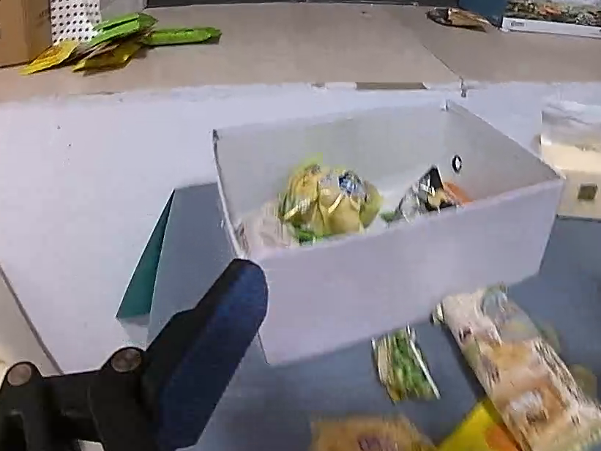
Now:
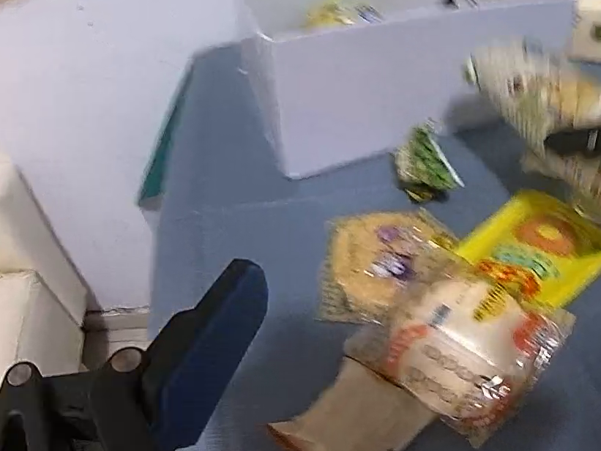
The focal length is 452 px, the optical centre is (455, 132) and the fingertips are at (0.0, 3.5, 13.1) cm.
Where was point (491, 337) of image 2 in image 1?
out of view
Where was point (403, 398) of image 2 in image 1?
out of view
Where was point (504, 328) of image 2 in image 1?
out of view
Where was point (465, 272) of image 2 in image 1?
out of view
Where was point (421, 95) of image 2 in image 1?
[400, 299]
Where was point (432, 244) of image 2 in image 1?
out of view
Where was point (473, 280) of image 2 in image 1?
out of view
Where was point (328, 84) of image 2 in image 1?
[308, 296]
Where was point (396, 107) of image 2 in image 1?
[376, 308]
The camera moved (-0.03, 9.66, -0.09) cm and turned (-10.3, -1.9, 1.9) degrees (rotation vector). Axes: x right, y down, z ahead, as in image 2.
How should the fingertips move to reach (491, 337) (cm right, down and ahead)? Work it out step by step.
Match in image 1: out of view, so can't triangulate
Depth ~ 20.8 cm
Right of the camera ~ 1.8 cm
Down from the camera ~ 10.2 cm
From the fingertips = (right, down, depth) - fingertips = (1.8, 10.2, 20.8) - (0.0, 3.5, 13.1) = (1.8, 6.7, 7.7) cm
Would the fingertips close on that exact spot? no
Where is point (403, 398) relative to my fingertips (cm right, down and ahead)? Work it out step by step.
Match in image 1: out of view, so can't triangulate
Depth ~ 19.6 cm
Right of the camera ~ -2.6 cm
Down from the camera ~ 13.3 cm
From the fingertips = (right, down, depth) - fingertips = (-2.6, 13.3, 19.6) - (0.0, 3.5, 13.1) = (-2.6, 9.8, 6.5) cm
Would the fingertips close on that exact spot? no
